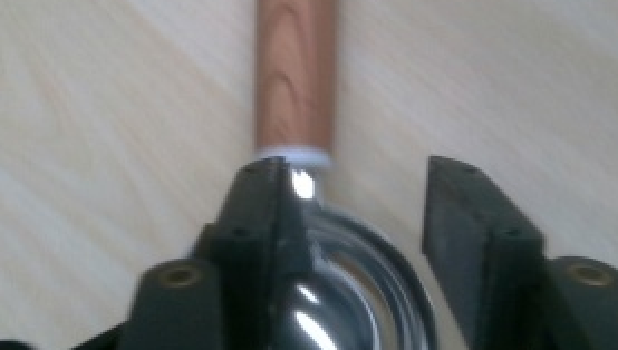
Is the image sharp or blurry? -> It's rather blurry.
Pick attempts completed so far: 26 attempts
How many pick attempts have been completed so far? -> 26 attempts
Which is closer to the camera if you compare the spot at pixel column 498, row 226 and the spot at pixel column 21, row 261? -> the spot at pixel column 498, row 226
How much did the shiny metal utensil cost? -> The photo can't tell me that.
What's the depth of the point at column 346, row 331 in this frame in cm? -> 11.4 cm
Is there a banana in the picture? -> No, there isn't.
